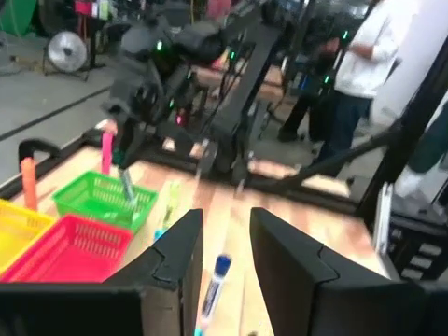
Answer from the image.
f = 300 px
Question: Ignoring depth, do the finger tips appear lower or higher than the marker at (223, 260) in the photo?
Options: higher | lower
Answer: higher

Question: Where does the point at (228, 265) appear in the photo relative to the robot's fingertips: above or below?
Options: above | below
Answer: below

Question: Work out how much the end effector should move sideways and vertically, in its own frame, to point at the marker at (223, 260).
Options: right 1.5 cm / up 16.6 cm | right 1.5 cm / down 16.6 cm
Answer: right 1.5 cm / down 16.6 cm

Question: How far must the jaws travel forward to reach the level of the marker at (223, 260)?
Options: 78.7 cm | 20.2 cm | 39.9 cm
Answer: 20.2 cm

